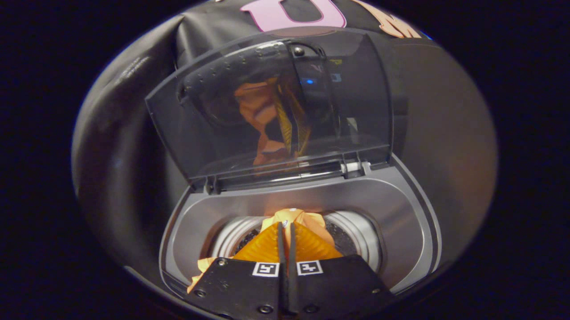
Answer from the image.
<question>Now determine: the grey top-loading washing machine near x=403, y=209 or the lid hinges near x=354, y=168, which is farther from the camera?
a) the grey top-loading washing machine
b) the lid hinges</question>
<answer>b</answer>
